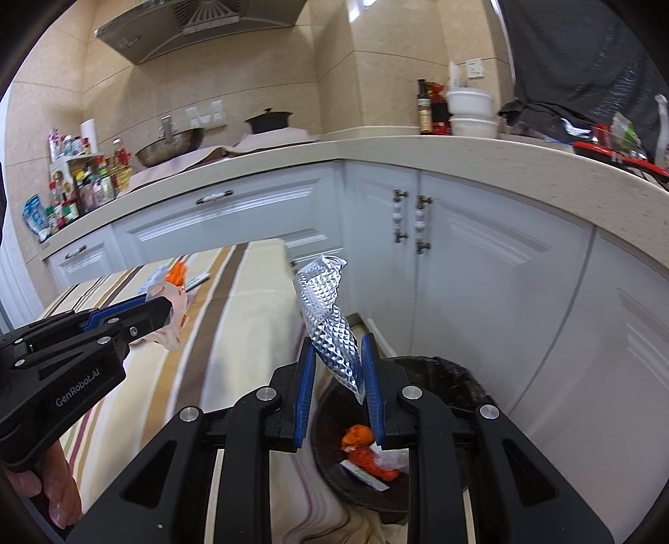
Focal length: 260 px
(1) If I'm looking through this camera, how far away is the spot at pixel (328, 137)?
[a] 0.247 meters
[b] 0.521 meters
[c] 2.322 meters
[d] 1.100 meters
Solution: d
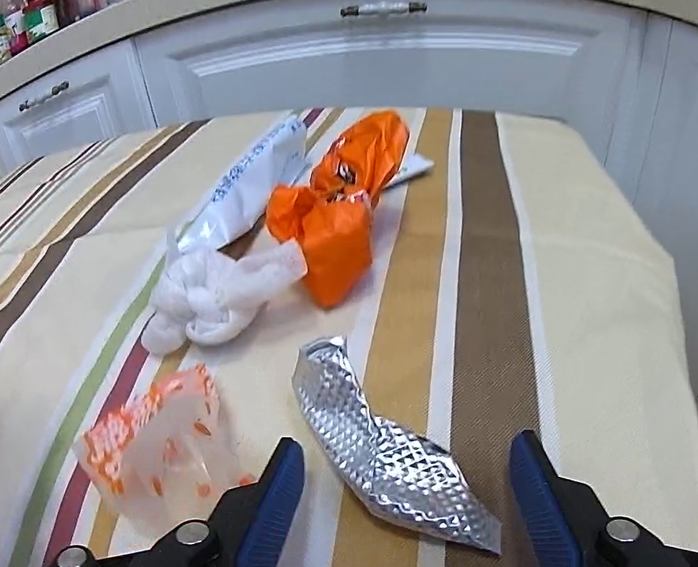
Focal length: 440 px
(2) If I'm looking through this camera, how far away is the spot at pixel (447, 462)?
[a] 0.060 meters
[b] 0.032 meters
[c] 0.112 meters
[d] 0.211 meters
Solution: c
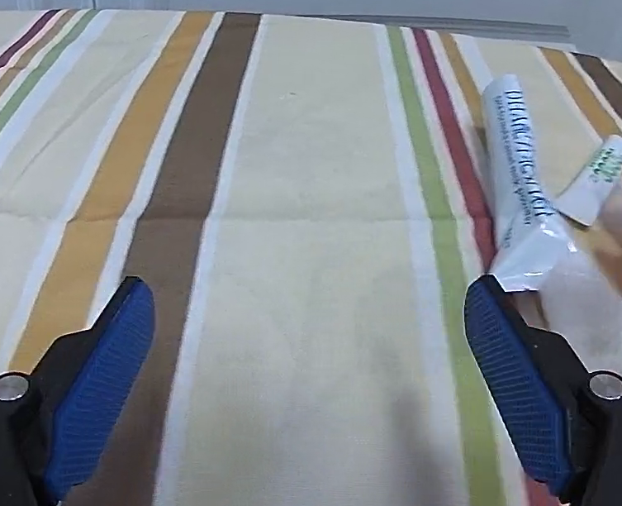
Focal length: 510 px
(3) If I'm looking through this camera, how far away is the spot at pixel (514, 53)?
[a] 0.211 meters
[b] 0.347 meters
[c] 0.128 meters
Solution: b
